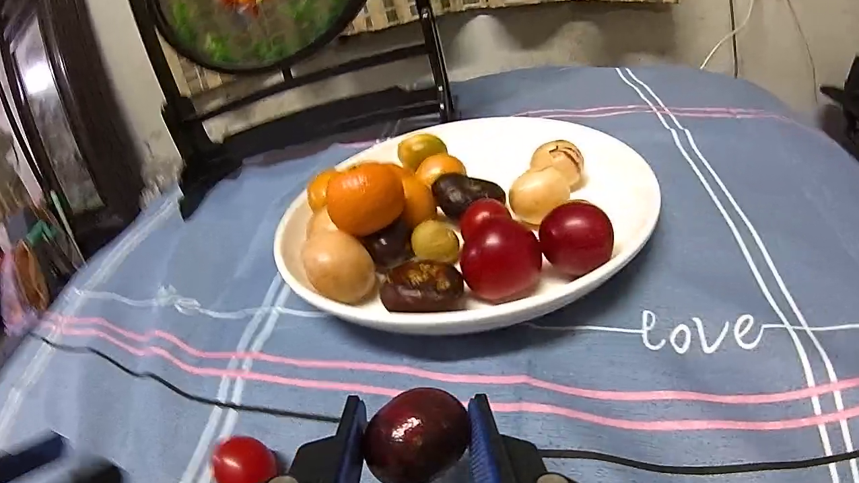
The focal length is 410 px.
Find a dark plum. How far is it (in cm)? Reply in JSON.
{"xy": [415, 437], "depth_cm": 10.3}
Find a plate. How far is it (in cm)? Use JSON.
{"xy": [619, 187], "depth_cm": 24.3}
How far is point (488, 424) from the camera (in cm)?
10.3
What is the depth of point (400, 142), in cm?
33.0
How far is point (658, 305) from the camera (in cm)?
18.6
